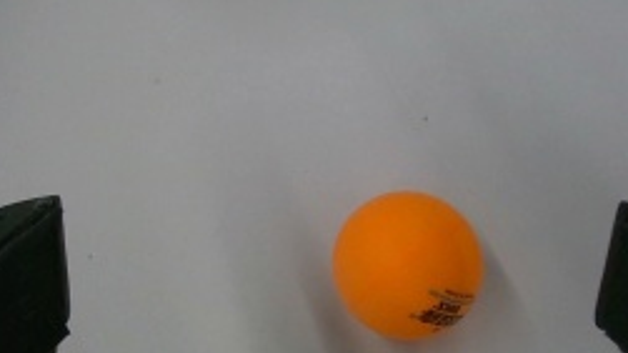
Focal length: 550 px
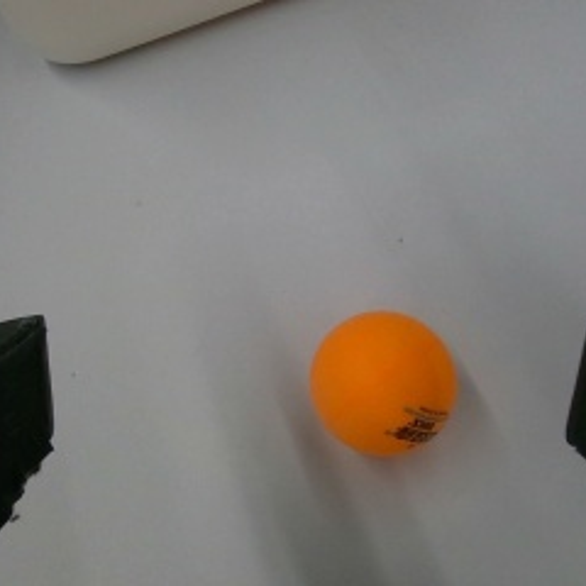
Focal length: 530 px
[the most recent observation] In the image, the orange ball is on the right.
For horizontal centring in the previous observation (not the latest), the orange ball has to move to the left.
